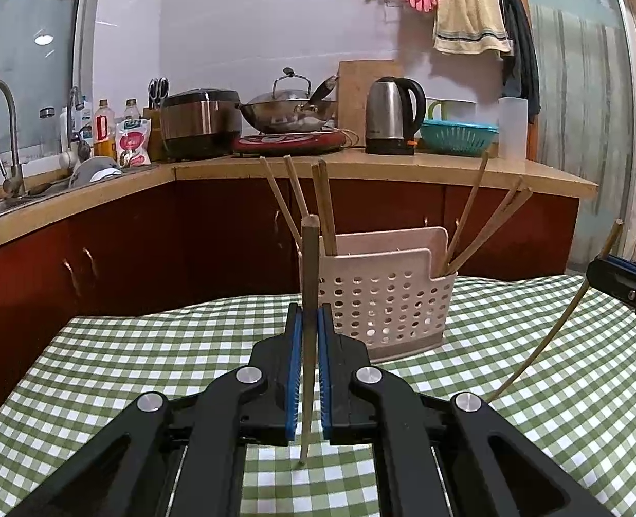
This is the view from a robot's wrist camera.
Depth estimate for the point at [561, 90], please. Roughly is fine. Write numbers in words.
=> Forty-two inches
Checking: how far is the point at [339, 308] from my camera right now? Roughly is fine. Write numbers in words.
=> Thirteen inches
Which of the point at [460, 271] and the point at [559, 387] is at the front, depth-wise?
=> The point at [559, 387]
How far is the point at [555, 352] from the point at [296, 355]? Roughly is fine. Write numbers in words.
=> Seventeen inches
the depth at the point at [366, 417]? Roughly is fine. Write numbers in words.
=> Three inches
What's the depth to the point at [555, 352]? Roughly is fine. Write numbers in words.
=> Thirteen inches
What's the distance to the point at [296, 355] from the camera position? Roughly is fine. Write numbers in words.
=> Four inches
